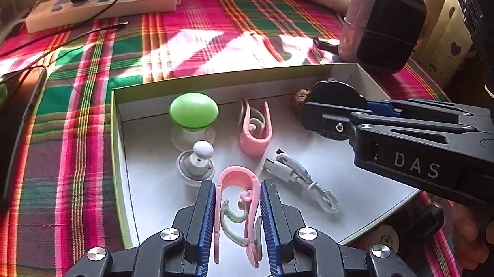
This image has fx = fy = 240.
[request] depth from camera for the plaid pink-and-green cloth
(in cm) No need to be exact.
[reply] Roughly 12 centimeters
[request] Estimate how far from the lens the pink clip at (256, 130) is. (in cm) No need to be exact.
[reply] Roughly 19 centimeters
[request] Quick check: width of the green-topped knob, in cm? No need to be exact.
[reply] Roughly 3 centimeters
